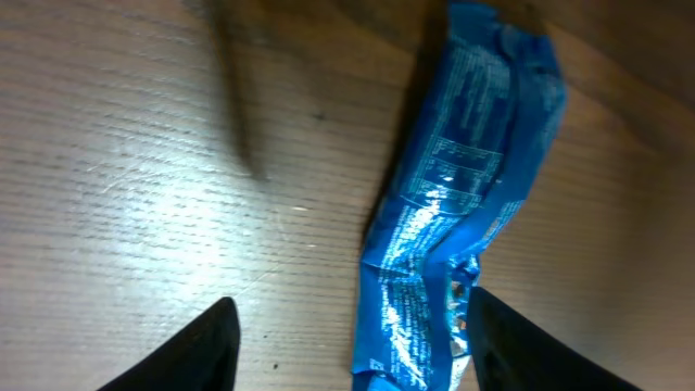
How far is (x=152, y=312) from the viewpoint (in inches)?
5.51

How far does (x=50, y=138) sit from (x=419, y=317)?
139 millimetres

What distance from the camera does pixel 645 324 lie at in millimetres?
226

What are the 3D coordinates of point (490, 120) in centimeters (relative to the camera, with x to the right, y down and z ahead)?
(4.5, -2.3, 10.8)

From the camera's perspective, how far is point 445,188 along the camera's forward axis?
0.115m

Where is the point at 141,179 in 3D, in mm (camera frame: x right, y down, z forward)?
(-67, -5, 117)

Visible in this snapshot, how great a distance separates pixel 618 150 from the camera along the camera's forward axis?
0.517 ft

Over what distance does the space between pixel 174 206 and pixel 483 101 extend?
10.8 cm

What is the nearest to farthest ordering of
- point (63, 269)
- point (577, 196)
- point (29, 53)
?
point (29, 53), point (63, 269), point (577, 196)

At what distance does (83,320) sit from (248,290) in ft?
0.206

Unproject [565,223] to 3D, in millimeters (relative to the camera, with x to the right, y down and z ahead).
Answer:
(107, 14, 170)

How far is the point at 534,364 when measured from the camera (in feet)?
0.197

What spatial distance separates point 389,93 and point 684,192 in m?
0.172

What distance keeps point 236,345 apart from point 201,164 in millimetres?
60

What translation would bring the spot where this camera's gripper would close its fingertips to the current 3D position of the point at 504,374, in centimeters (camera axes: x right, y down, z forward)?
(3.5, 0.4, -1.9)

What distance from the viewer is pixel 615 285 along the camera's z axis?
0.658ft

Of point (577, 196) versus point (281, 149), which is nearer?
point (281, 149)

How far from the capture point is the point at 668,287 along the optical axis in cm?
21.3

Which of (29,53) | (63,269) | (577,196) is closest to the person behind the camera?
(29,53)

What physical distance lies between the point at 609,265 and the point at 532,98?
0.139m

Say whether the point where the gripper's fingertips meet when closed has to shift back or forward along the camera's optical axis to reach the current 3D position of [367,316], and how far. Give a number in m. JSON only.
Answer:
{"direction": "forward", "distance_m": 0.045}

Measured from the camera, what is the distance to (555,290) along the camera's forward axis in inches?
7.52

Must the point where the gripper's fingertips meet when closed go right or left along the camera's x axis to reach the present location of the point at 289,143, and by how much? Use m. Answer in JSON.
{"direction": "left", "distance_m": 0.019}

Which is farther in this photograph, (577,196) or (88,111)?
(577,196)

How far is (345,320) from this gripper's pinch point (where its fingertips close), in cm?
7.5

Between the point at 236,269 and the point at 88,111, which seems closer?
the point at 88,111

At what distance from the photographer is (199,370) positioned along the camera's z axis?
7.3cm
